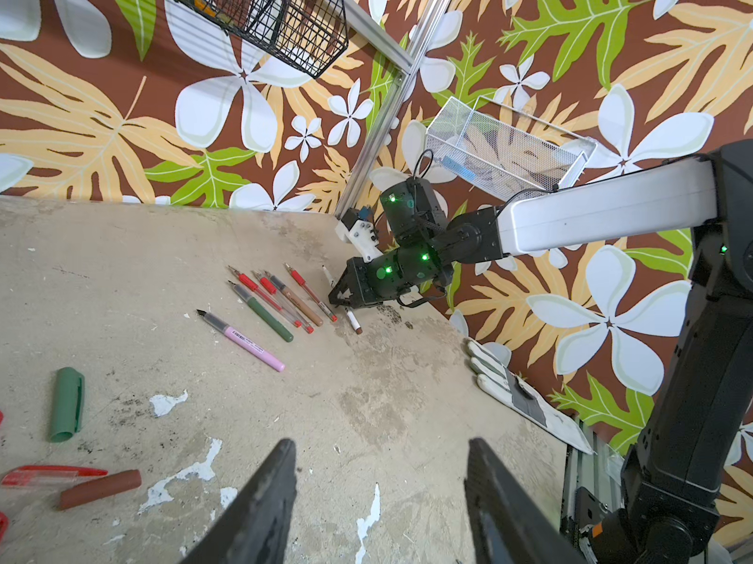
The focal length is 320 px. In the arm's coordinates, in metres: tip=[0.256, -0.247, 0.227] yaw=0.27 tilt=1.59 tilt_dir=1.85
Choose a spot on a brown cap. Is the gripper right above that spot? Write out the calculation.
Brown cap: at (118, 482)
Where the gripper would land: below the image
Gap right in the image ≈ -0.104 m
Gap up in the image ≈ 0.079 m
Image right, in the arm's axes = (cos(yaw), sin(yaw)) = (cos(0.27), sin(0.27)) = (0.964, 0.267)
Image up, in the arm's axes = (-sin(yaw), cos(yaw)) = (-0.267, 0.964)
Move = gap right × image right + gap up × image up = -0.104 × (0.964, 0.267) + 0.079 × (-0.267, 0.964) = (-0.121, 0.048) m
Target = tip + move = (0.256, -0.247) + (-0.121, 0.048) = (0.135, -0.199) m
Distance to move = √((-0.121)² + 0.048²) = 0.130 m
Lined up (within 0.02 m)? 0.130 ≥ 0.02, so no
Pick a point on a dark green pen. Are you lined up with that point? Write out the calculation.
Dark green pen: at (240, 290)
Where the gripper would land: below the image
Gap right in the image ≈ -0.118 m
Gap up in the image ≈ 0.325 m
Image right, in the arm's axes = (cos(yaw), sin(yaw)) = (cos(0.27), sin(0.27)) = (0.964, 0.267)
Image up, in the arm's axes = (-sin(yaw), cos(yaw)) = (-0.267, 0.964)
Move = gap right × image right + gap up × image up = -0.118 × (0.964, 0.267) + 0.325 × (-0.267, 0.964) = (-0.201, 0.282) m
Target = tip + move = (0.256, -0.247) + (-0.201, 0.282) = (0.055, 0.035) m
Distance to move = √((-0.201)² + 0.282²) = 0.346 m
Lined up (within 0.02 m)? 0.346 ≥ 0.02, so no
